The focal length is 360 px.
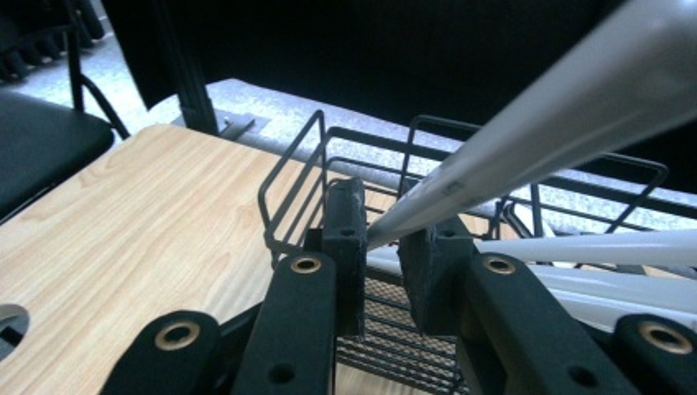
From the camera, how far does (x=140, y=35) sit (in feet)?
3.661

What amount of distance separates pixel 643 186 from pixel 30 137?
1578 millimetres

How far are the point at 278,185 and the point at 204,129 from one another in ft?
3.853

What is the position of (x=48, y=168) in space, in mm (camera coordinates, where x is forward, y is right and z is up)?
(632, -536, 53)

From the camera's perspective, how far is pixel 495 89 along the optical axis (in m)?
1.033

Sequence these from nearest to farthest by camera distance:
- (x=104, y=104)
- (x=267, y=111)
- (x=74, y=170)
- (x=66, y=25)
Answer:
(x=66, y=25) < (x=74, y=170) < (x=104, y=104) < (x=267, y=111)

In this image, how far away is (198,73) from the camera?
125.6 centimetres

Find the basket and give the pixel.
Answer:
(296, 176)

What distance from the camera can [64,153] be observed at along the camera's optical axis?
2.163 ft

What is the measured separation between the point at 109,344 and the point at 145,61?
1207mm

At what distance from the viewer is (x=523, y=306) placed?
0.199ft

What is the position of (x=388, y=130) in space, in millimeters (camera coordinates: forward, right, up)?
(1316, 147, 248)

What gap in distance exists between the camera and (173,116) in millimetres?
1502

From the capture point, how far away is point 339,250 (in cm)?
8.0

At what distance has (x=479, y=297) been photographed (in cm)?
6.7

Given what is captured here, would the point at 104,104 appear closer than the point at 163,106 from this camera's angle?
Yes

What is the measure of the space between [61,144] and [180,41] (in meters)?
0.627

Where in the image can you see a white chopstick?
(526,137)

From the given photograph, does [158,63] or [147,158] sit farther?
[158,63]
